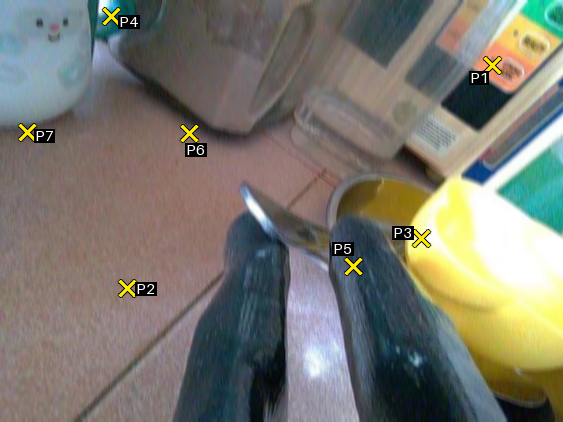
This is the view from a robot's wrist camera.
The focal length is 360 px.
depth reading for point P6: 8.9 inches
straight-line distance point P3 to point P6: 6.0 inches
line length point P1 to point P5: 9.8 inches
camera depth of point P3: 6.2 inches
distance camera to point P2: 5.6 inches
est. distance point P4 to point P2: 5.9 inches
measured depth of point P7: 6.6 inches
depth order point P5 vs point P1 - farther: point P1
